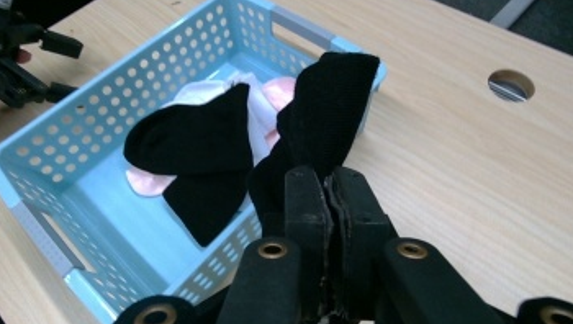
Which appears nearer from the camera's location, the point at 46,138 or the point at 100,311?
the point at 100,311

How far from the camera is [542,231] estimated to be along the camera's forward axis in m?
0.312

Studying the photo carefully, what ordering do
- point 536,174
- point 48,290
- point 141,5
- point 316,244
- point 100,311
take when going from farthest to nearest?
1. point 141,5
2. point 536,174
3. point 48,290
4. point 100,311
5. point 316,244

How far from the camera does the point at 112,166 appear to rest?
0.380 metres

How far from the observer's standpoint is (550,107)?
1.247ft

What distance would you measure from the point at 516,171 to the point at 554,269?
9.6 cm

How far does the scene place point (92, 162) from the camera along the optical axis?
0.375m

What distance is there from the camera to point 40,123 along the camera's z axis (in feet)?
1.030

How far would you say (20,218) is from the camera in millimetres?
267

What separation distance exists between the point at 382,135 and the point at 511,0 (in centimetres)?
134.6

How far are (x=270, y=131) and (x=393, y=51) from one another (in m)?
0.195

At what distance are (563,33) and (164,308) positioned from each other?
1681 mm

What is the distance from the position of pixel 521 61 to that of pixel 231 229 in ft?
1.295

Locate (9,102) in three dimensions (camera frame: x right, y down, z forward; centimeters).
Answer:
(-27.0, -5.8, 34.9)

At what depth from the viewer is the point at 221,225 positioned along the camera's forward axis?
0.330m

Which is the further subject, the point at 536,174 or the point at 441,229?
the point at 536,174

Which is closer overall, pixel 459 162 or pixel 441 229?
pixel 441 229

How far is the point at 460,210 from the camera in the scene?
0.328 meters

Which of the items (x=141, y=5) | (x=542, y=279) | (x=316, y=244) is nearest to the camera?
(x=316, y=244)

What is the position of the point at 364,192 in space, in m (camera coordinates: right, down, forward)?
(0.020, 0.008, 0.091)

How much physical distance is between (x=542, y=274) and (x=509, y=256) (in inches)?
1.08

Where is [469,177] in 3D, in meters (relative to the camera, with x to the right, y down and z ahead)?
(0.179, 0.015, 0.344)

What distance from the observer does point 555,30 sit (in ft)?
4.268
